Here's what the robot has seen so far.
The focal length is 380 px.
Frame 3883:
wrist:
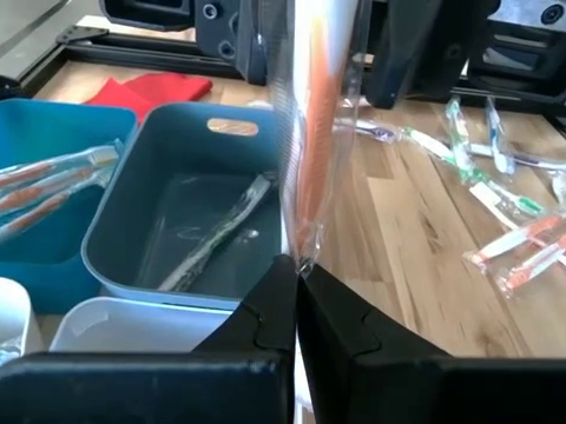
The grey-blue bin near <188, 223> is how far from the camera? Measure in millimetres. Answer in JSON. {"estimate_mm": 338}
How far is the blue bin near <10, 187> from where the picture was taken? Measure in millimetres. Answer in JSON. {"estimate_mm": 272}
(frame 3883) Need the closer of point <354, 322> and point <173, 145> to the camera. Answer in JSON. {"estimate": "point <354, 322>"}
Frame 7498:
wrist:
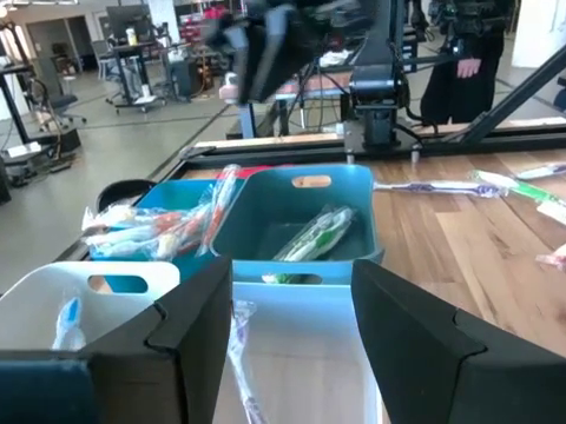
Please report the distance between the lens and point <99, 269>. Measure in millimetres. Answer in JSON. {"estimate_mm": 309}
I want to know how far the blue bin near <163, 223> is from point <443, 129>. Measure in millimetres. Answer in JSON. {"estimate_mm": 593}
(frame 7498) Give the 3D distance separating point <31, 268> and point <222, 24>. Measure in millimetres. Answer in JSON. {"estimate_mm": 2288}
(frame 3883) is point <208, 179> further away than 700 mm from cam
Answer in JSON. {"estimate": false}
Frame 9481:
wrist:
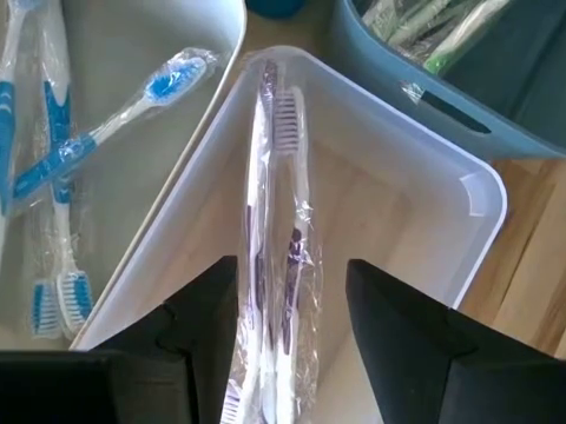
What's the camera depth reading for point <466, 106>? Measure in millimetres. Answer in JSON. {"estimate_mm": 156}
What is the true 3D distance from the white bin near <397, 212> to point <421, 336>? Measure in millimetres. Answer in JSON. {"estimate_mm": 167}
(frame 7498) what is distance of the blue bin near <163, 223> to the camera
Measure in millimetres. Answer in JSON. {"estimate_mm": 408}
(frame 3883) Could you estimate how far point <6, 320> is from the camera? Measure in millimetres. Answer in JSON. {"estimate_mm": 202}
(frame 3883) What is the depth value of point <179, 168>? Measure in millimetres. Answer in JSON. {"estimate_mm": 370}
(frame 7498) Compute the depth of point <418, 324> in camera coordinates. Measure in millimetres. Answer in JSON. {"estimate_mm": 71}
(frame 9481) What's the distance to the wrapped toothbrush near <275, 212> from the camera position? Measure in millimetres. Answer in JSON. {"estimate_mm": 177}
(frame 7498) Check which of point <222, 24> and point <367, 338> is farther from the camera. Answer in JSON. {"estimate": "point <222, 24>"}
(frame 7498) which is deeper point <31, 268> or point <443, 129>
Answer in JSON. {"estimate": "point <31, 268>"}
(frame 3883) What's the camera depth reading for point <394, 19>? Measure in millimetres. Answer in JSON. {"estimate_mm": 83}
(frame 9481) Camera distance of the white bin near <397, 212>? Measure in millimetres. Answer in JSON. {"estimate_mm": 228}
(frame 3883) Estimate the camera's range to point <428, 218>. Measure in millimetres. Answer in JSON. {"estimate_mm": 397}
